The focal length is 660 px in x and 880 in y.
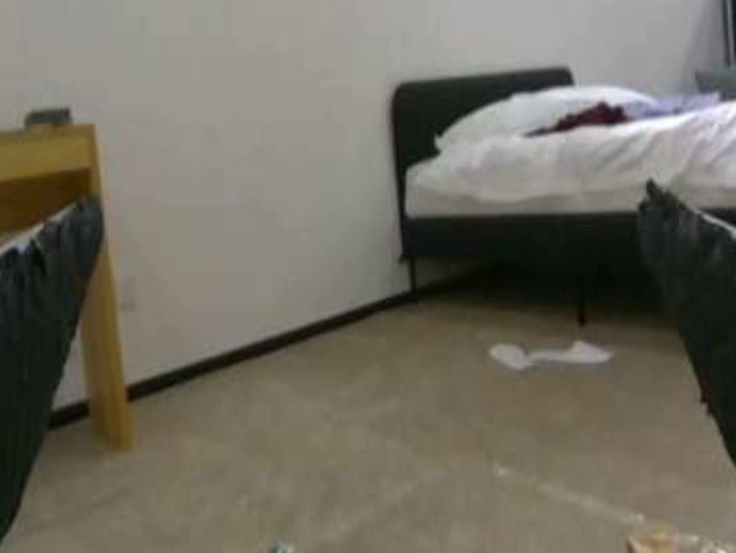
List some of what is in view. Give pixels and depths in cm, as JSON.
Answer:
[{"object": "floor", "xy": [375, 453], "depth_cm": 182.5}, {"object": "bed", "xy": [704, 182], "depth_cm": 216.8}]

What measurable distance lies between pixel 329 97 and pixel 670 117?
1437 mm

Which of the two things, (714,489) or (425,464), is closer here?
(714,489)

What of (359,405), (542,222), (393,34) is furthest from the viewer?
(393,34)

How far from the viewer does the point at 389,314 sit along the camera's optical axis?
3215 mm

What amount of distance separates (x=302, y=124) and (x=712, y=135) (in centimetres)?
163.5

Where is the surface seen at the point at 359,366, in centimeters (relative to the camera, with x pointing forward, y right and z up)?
(256.4, -3.7, -25.3)

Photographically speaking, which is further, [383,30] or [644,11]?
[644,11]

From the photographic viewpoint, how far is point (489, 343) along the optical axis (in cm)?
256.6

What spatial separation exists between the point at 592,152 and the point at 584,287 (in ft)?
1.921

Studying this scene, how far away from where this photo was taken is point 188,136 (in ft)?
8.726

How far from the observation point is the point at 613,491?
1.466 m

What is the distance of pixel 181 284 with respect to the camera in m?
2.657

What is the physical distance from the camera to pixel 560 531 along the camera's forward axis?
135.7 centimetres

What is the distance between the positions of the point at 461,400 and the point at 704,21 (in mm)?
4116

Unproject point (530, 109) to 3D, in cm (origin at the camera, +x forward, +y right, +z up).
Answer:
(320.1, 77.4, 60.6)

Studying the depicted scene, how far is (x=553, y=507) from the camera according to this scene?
144.4 cm

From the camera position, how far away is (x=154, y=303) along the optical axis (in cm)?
258.8
